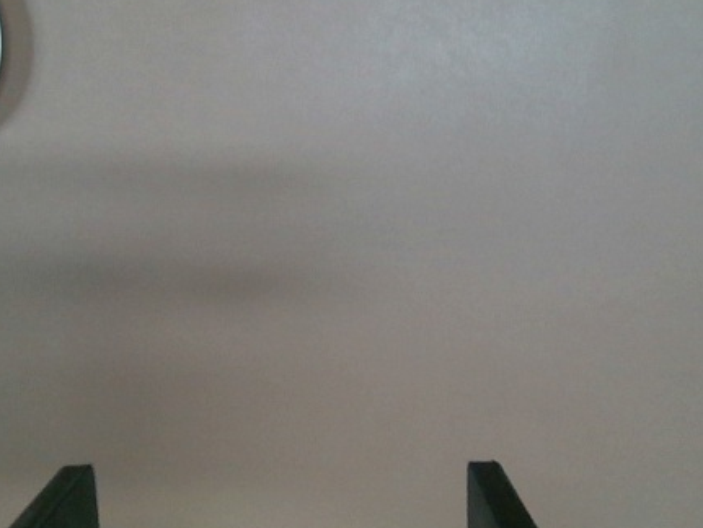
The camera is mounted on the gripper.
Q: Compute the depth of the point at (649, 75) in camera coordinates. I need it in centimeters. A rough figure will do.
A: 55
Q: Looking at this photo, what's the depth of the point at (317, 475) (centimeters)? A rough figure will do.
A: 65
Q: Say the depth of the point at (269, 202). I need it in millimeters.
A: 579
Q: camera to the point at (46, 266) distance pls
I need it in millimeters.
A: 593
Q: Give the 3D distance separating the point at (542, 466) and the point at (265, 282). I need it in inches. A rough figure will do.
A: 13
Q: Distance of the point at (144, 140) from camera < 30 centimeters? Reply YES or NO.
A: NO.
